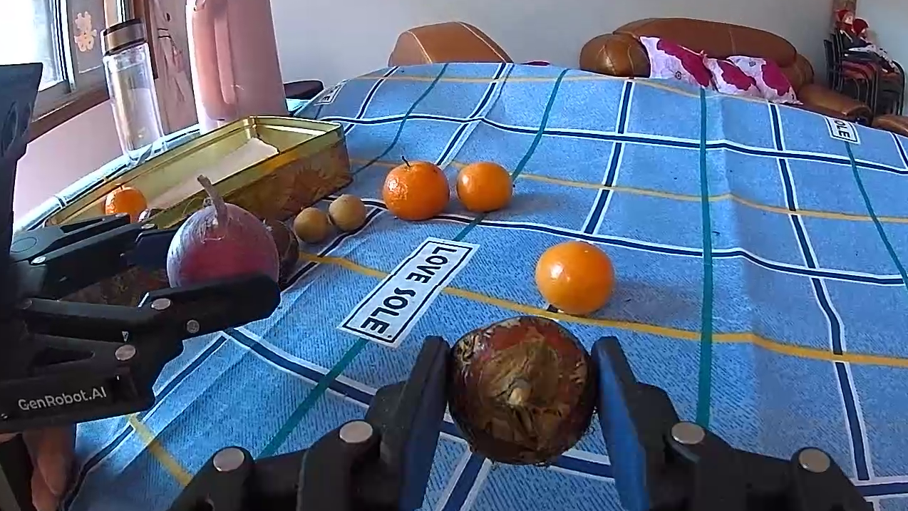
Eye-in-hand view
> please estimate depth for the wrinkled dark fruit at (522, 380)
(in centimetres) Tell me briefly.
The wrinkled dark fruit at (522, 380) sits 9.6 cm from the camera.
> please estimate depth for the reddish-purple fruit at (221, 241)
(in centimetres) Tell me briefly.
The reddish-purple fruit at (221, 241) sits 13.6 cm from the camera.
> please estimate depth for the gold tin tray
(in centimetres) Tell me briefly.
The gold tin tray sits 32.4 cm from the camera.
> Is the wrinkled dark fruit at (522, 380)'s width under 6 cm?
yes
